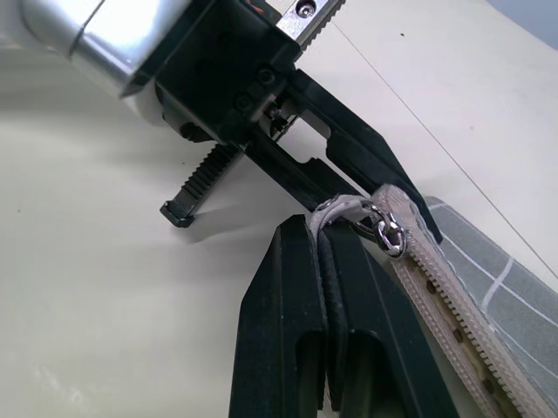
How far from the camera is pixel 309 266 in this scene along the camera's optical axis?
0.068m

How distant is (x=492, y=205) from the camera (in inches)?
8.93

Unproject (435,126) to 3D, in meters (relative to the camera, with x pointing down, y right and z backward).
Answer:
(-0.065, 0.127, -0.269)

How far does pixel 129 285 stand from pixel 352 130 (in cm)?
10.0

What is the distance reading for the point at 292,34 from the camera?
0.336 ft

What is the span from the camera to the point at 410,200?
10.3 cm

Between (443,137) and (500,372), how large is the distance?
21.5 cm

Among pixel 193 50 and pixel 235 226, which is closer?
pixel 193 50

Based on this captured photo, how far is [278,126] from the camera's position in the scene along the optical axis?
138 millimetres

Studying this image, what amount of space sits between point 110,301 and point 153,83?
82 millimetres

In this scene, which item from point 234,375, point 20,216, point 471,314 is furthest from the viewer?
point 20,216

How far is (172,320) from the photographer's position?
12.6 centimetres

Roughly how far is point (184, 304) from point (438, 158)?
201 mm

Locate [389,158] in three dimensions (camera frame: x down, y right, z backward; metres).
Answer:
(-0.016, 0.036, -0.109)

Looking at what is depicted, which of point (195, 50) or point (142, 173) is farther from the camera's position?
point (142, 173)

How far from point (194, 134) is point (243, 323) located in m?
0.084

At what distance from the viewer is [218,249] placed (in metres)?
0.149

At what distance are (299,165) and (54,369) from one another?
0.339 ft

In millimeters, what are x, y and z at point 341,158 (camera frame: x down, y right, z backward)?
(-16, 21, -110)

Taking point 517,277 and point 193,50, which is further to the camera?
point 517,277

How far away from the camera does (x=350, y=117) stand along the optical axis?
11.4 cm

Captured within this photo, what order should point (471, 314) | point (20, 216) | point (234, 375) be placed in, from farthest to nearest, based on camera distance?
point (20, 216) → point (471, 314) → point (234, 375)

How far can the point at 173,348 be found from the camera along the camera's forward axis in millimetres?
121
